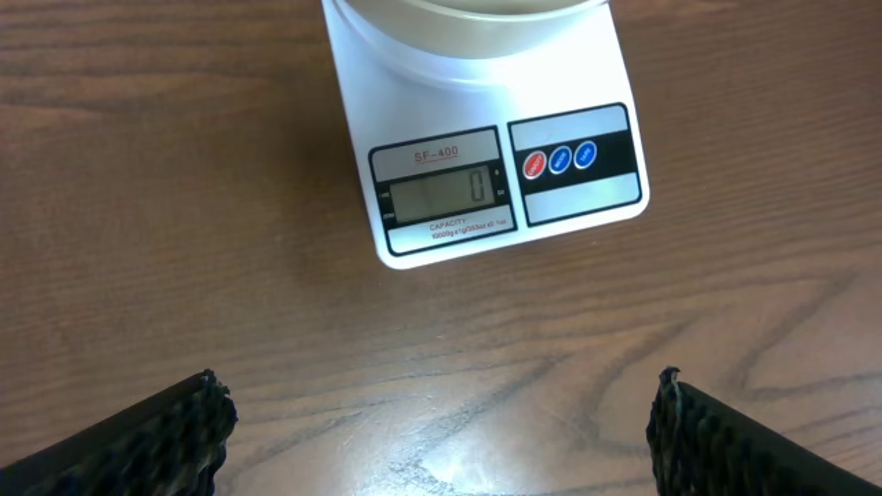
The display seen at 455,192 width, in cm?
1.9cm.
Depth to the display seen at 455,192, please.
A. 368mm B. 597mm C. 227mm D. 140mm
C.
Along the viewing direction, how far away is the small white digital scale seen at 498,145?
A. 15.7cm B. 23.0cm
B.
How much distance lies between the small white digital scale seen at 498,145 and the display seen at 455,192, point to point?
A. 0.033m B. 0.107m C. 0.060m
A.
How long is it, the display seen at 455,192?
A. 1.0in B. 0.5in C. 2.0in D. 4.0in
C.
